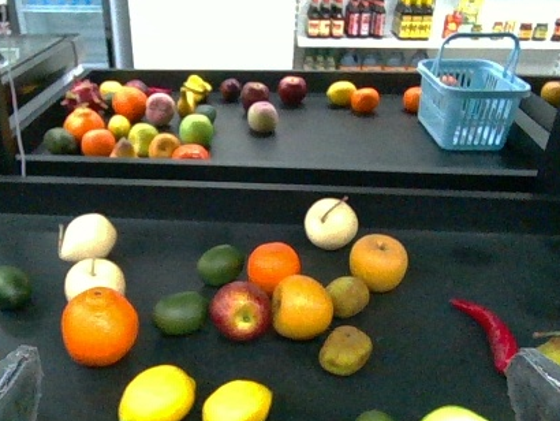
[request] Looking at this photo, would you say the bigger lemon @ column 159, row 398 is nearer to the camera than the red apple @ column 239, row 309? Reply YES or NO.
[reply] YES
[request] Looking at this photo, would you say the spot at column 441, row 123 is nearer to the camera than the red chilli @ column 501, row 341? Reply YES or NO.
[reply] NO
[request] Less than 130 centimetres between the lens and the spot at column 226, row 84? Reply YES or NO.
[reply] NO
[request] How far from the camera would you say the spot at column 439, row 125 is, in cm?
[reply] 163.3
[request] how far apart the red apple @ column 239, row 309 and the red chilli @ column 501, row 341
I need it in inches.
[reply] 14.0
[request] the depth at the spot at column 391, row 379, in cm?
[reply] 69.7
